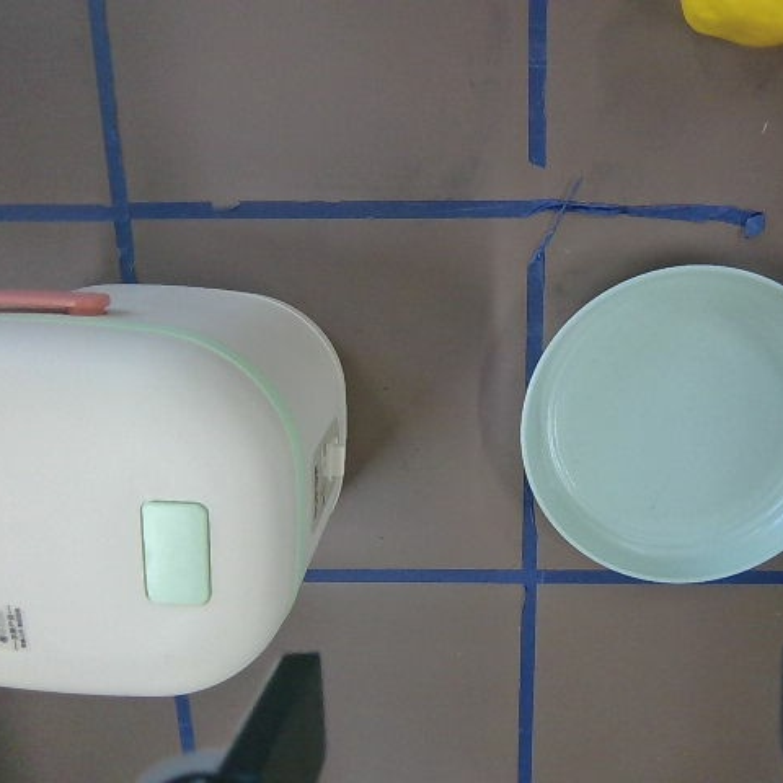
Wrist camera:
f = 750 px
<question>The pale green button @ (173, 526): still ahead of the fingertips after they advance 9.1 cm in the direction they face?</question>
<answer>yes</answer>
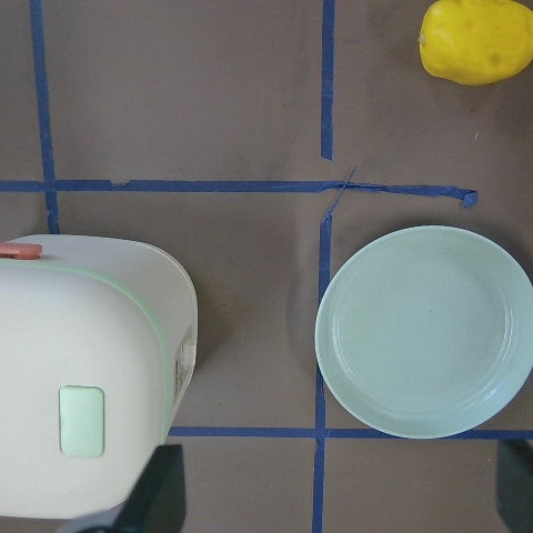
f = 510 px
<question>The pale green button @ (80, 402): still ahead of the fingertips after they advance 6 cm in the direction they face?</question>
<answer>yes</answer>
